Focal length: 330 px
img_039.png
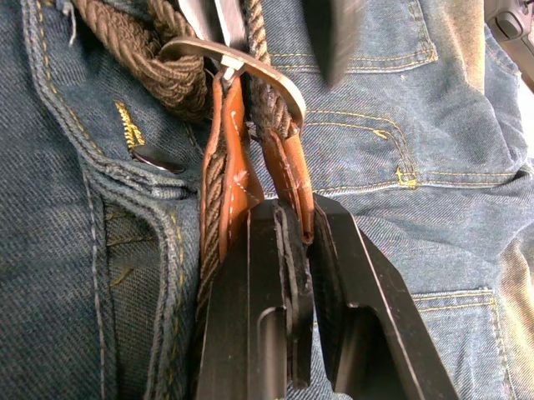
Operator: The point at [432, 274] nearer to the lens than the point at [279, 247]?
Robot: Nope.
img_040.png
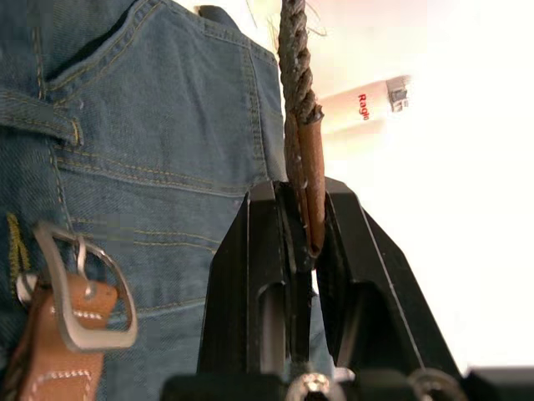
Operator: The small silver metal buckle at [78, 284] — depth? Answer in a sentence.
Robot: The z-distance from the camera to the small silver metal buckle at [78, 284] is 0.12m.
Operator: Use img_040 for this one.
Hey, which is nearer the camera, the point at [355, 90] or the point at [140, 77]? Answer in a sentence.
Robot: Checking the point at [355, 90] against the point at [140, 77], the one with less depth is the point at [140, 77].
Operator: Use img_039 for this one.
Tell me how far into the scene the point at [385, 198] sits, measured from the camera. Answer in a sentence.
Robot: The distance from the camera to the point at [385, 198] is 0.19m.
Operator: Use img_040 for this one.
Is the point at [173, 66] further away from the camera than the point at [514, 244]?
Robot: Nope.
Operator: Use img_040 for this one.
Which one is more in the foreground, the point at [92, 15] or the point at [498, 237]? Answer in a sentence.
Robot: Comparing the point at [92, 15] with the point at [498, 237], the nearer to the camera is the point at [92, 15].
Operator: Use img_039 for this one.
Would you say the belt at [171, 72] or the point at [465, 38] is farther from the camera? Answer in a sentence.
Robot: Between the belt at [171, 72] and the point at [465, 38], the greater distance from the camera belongs to the point at [465, 38].
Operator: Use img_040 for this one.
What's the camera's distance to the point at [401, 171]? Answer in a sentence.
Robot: From the lens, the point at [401, 171] is about 0.62m away.
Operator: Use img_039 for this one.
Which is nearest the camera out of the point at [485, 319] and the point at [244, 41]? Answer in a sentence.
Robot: Out of the point at [485, 319] and the point at [244, 41], closest to the camera is the point at [244, 41].
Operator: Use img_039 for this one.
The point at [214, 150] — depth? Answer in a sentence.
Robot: In camera coordinates, the point at [214, 150] has a depth of 0.09m.
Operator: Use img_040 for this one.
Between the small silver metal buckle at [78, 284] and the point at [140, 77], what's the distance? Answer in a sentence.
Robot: The Euclidean distance from the small silver metal buckle at [78, 284] to the point at [140, 77] measures 0.15m.
